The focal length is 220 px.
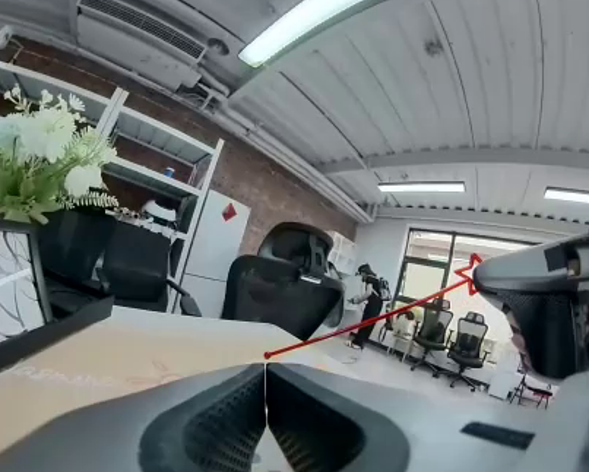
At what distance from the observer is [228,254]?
2.16 m

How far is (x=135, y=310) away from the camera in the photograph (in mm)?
391

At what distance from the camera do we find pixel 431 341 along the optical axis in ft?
11.58

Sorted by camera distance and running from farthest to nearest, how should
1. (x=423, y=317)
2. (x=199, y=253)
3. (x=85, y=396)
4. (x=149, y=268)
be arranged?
(x=423, y=317) > (x=199, y=253) > (x=149, y=268) > (x=85, y=396)

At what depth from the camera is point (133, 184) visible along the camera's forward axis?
6.095 ft

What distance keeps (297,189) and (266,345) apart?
10.963 feet

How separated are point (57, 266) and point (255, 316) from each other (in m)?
1.20

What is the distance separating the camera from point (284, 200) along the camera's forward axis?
3447 mm

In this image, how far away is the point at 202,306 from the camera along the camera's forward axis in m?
1.97

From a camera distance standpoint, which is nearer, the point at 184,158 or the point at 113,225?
the point at 113,225

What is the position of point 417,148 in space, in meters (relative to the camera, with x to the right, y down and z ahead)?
(1.576, -1.128, 2.641)

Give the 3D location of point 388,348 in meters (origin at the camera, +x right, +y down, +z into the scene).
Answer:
(1.875, 2.139, 3.891)

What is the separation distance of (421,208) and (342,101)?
2895 millimetres

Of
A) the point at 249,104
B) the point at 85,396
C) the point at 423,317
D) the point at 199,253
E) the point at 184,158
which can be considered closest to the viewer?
the point at 85,396

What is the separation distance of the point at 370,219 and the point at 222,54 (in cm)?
397.3

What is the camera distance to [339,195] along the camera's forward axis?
3828mm

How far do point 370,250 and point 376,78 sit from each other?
135.70 inches

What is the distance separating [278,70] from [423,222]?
12.864ft

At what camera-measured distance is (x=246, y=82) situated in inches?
79.83

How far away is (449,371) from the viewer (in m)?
3.00

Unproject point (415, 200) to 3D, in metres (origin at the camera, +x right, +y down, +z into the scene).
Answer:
(2.291, -0.683, 4.011)

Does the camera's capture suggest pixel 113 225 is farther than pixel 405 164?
No

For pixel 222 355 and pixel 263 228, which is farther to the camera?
pixel 263 228
